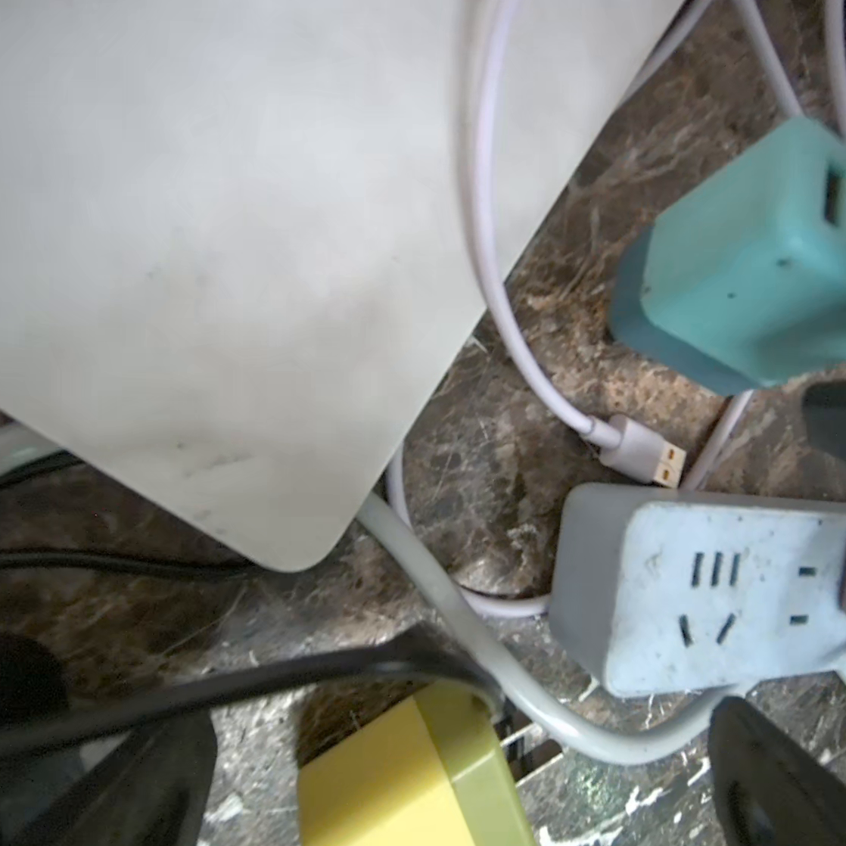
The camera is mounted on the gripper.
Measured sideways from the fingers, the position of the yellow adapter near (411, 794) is 0.009m to the left.
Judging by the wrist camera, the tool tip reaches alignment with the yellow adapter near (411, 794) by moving down.
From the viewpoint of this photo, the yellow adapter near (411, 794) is 0.105m away.
